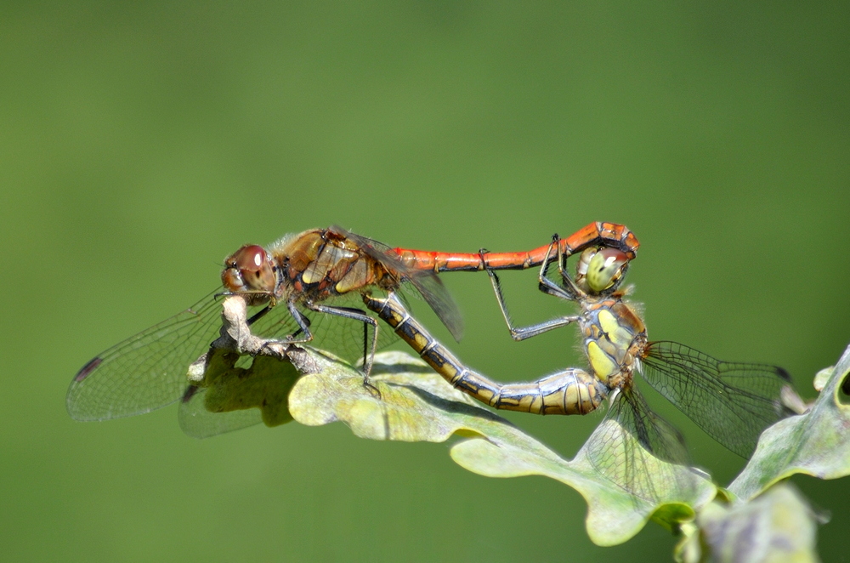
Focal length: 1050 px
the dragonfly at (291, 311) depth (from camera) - 10.7 centimetres
